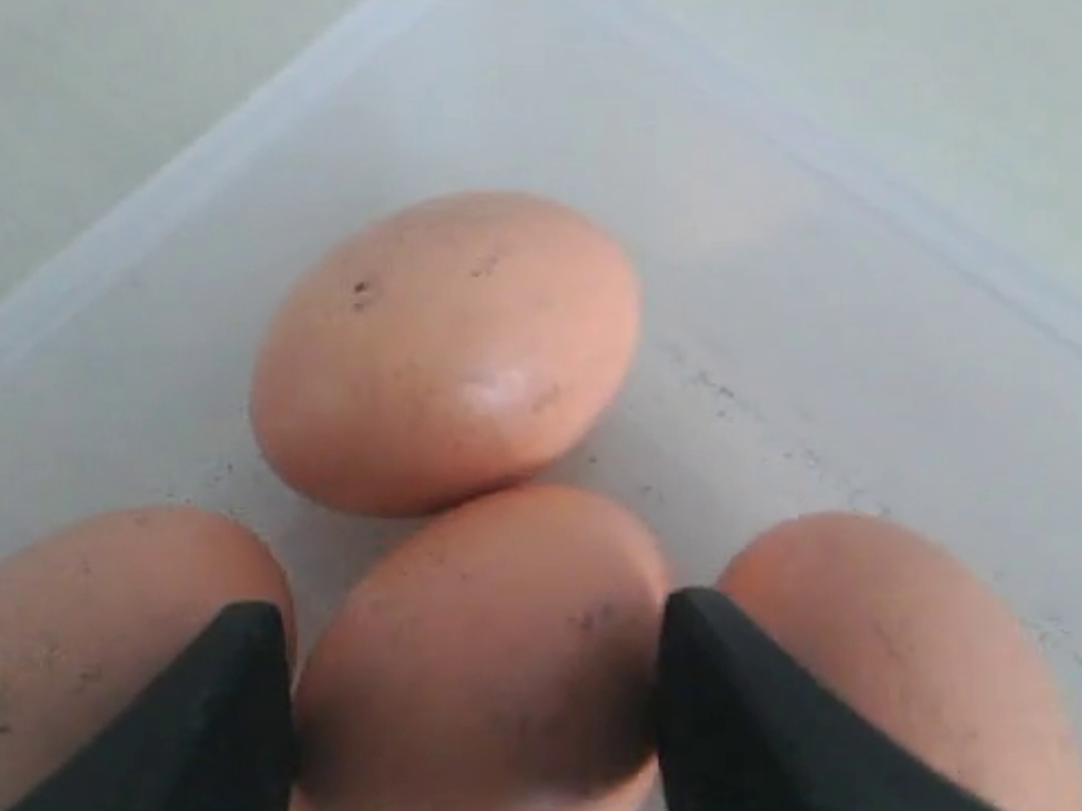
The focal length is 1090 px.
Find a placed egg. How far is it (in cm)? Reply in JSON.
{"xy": [453, 346], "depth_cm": 13.2}
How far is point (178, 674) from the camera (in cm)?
9.9
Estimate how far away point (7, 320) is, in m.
0.183
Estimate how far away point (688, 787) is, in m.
0.109
